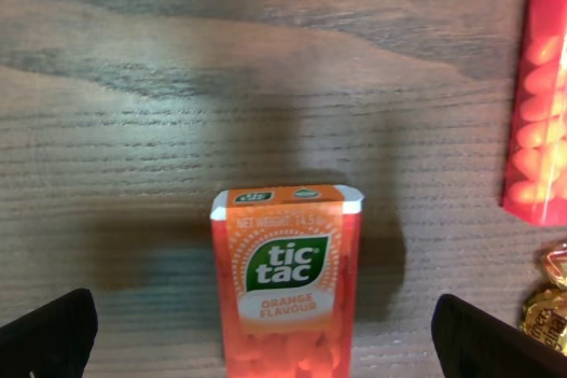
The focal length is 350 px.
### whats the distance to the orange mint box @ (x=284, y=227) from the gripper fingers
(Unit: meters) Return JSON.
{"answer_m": 0.028}

